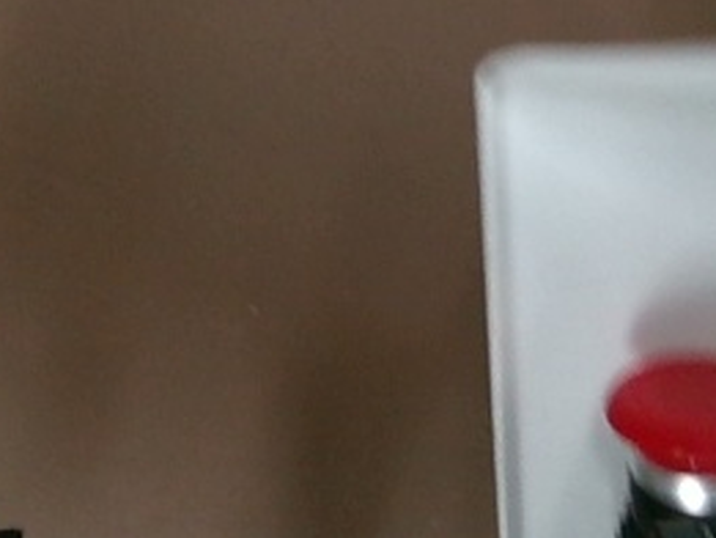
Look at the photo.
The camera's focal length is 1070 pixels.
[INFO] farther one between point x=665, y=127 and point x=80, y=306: point x=80, y=306
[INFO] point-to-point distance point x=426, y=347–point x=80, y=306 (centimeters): 13
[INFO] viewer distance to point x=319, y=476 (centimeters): 42
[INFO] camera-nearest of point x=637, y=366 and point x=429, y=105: point x=637, y=366
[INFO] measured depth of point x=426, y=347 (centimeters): 40
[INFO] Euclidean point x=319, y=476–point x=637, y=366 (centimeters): 22
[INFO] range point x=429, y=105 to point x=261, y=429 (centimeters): 14
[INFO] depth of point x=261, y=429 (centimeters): 42
